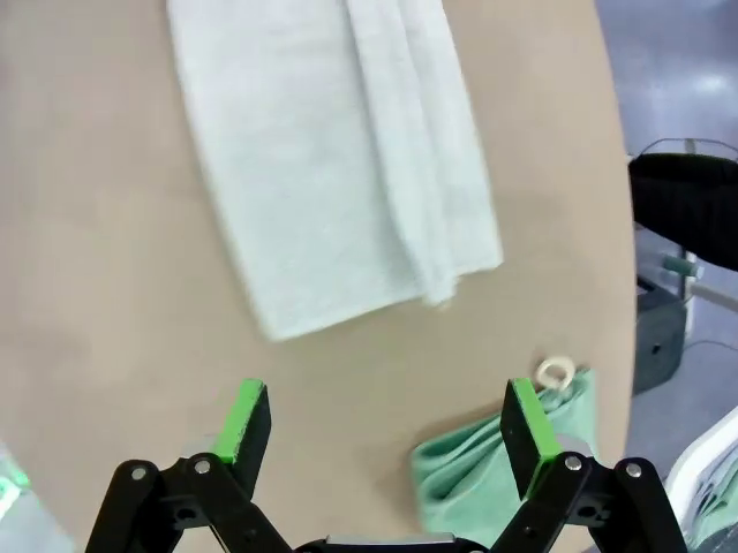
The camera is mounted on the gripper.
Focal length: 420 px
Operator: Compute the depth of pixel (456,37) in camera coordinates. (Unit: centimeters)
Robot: about 24.2 cm
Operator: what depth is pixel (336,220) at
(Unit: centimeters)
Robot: about 26.1 cm
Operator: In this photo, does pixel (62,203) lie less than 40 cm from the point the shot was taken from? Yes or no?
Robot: yes
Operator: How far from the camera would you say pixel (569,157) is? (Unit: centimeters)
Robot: about 28.0 cm
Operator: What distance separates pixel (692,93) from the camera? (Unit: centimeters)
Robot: about 125.8 cm
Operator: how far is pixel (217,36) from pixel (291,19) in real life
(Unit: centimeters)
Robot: about 4.7 cm
